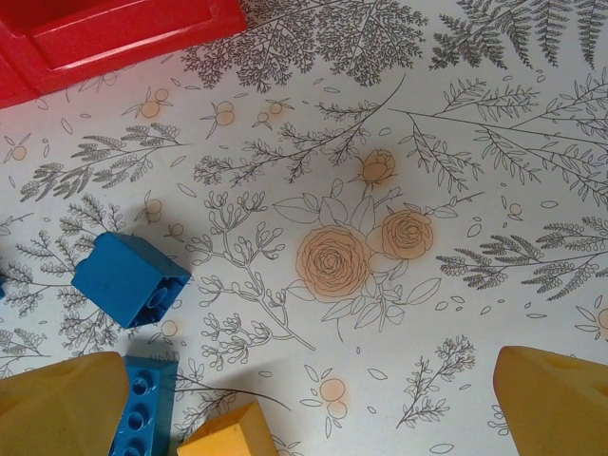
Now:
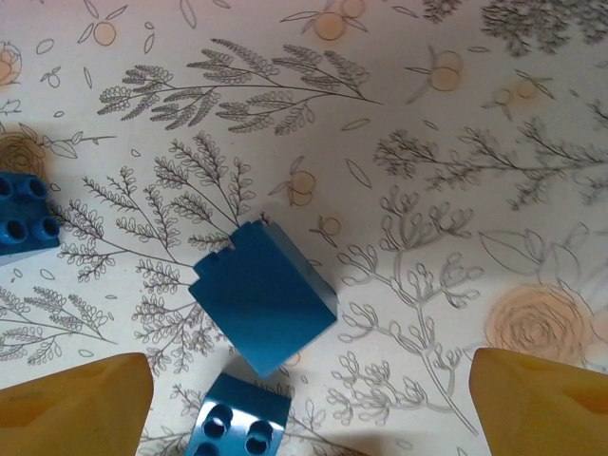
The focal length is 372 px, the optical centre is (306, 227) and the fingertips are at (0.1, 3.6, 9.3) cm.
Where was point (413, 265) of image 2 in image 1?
[236, 239]
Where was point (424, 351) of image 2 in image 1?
[259, 298]
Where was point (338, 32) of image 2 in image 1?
[156, 111]
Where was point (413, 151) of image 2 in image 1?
[217, 166]
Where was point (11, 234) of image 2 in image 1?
out of view
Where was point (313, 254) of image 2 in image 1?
[170, 251]
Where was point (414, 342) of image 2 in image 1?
[251, 293]
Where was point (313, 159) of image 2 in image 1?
[156, 190]
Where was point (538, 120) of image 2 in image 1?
[288, 124]
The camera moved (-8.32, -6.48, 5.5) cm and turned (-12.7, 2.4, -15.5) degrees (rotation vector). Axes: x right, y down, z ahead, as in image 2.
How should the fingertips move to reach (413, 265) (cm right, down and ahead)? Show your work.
Match in image 1: (236, 239)
Lens distortion: small
Corrected for the turn = (236, 239) rotated by (12.7, -2.4, 15.5) degrees = (229, 134)
Shift in x = 229 - 413 = -184 px
Pixels from centre = 229 - 306 = -77 px
Depth = (focal length × move right - pixels from centre × move ahead) / shift = (372 × (-8.32) - (-77) × 5.5) / (-184) = (-3095.04 - (-423.5)) / (-184) = -2671.54 / (-184) = 14.5 cm
Right of the camera = (x - centre x) × depth / focal length = (413 - 306) × 14.5 / 372 = 4.2 cm
Down from the camera = (y - centre y) × depth / focal length = (265 - 227) × 14.5 / 372 = 1.5 cm
Offset = (right, down, depth) - fingertips = (4.2, 1.5, 14.5) - (0.1, 3.6, 9.3) = (4.1, -2.1, 5.2) cm
Is that point where the fingertips would close? no
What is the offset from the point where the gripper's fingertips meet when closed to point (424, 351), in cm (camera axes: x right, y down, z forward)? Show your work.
Match in image 1: (259, 298)
Lens distortion: small
Corrected for the turn = (259, 298) rotated by (12.7, -2.4, 15.5) degrees = (238, 199)
Shift in x = 238 - 424 = -186 px
Pixels from centre = 238 - 306 = -68 px
Depth = (focal length × move right - pixels from centre × move ahead) / shift = (372 × (-8.32) - (-68) × 5.5) / (-186) = (-3095.04 - (-374)) / (-186) = -2721.04 / (-186) = 14.6 cm
Right of the camera = (x - centre x) × depth / focal length = (424 - 306) × 14.6 / 372 = 4.6 cm
Down from the camera = (y - centre y) × depth / focal length = (351 - 227) × 14.6 / 372 = 4.9 cm
Offset = (right, down, depth) - fingertips = (4.6, 4.9, 14.6) - (0.1, 3.6, 9.3) = (4.5, 1.3, 5.3) cm
Is that point where the fingertips would close? no
